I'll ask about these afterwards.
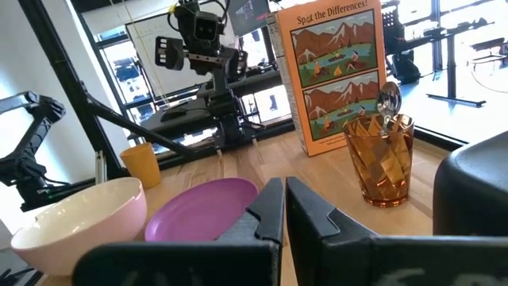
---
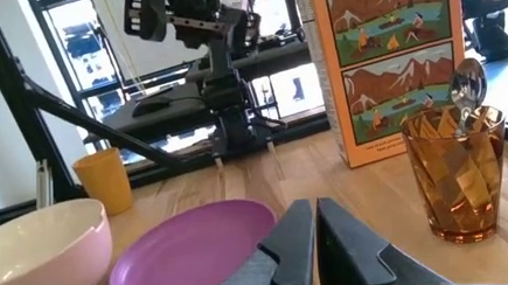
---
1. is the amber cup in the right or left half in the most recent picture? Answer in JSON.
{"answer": "right"}
